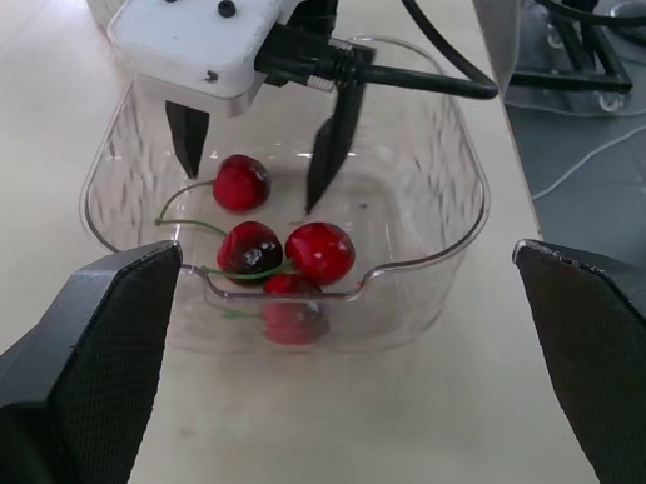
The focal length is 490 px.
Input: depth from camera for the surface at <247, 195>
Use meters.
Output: 0.258
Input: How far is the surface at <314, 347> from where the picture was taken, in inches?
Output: 8.5
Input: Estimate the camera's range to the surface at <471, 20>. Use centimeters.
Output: 42.1
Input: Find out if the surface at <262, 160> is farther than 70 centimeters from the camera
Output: No.
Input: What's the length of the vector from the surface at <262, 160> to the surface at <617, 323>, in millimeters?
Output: 245
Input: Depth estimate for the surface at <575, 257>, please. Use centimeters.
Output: 8.4
